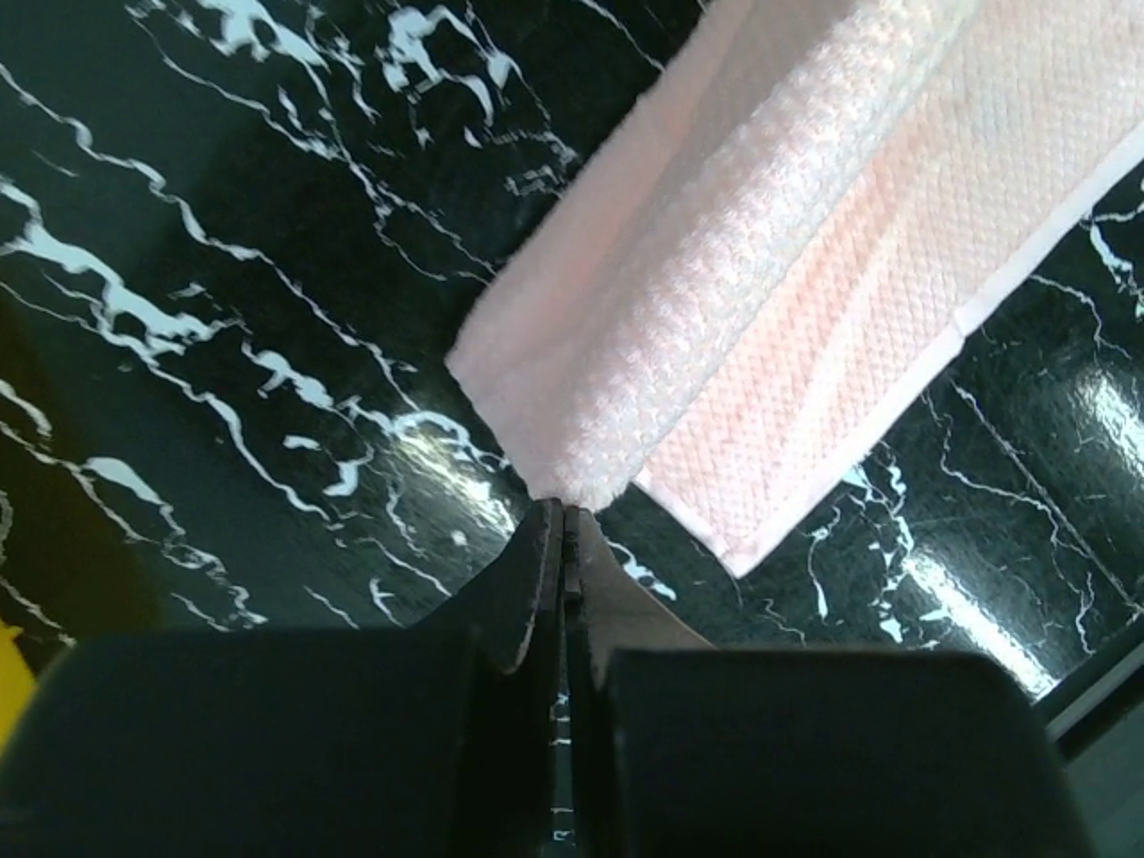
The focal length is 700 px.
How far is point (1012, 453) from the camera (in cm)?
28.9
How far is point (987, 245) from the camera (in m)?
0.260
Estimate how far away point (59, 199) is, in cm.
22.3
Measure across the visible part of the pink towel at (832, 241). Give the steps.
Physical span: about 15.1 cm
Opposite edges: (660, 80), (952, 354)
Apparent span = sqrt((952 - 660)^2 + (354 - 80)^2) = 400 px
